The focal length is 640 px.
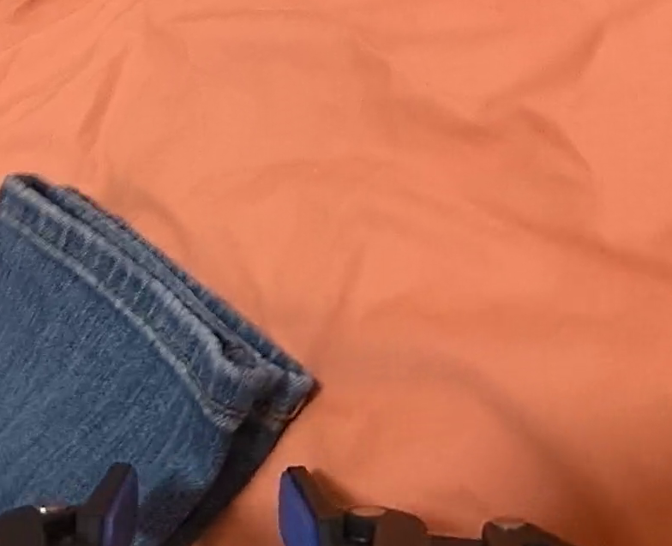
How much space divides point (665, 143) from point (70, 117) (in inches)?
10.81

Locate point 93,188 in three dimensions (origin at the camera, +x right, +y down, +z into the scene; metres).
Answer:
(-0.107, -0.040, 0.273)

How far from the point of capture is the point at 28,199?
243 mm

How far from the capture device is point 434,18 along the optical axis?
0.216 metres

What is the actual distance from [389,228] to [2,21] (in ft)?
1.399

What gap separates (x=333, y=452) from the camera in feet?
0.540

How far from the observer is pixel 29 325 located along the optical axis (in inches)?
9.53

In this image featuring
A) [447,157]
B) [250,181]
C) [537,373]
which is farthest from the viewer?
[250,181]

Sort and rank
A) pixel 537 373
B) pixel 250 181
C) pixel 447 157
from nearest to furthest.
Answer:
pixel 537 373 → pixel 447 157 → pixel 250 181

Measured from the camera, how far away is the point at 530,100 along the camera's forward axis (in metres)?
0.173

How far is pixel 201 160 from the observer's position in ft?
0.802

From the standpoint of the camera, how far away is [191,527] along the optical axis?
0.172 m

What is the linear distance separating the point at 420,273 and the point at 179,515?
96mm

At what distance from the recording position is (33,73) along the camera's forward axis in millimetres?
360

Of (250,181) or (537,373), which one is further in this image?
(250,181)

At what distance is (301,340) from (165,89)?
14.9cm

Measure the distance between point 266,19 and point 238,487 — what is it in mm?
187

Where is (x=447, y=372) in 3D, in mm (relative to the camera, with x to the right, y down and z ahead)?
(28, 24, 156)

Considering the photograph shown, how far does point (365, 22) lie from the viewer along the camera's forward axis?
23.3 centimetres

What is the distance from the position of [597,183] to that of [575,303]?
0.032 m

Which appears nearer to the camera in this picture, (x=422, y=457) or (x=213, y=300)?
(x=422, y=457)

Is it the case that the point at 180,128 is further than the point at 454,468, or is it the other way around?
the point at 180,128

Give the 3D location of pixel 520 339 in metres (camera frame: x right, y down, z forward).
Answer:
(0.044, 0.015, 0.147)
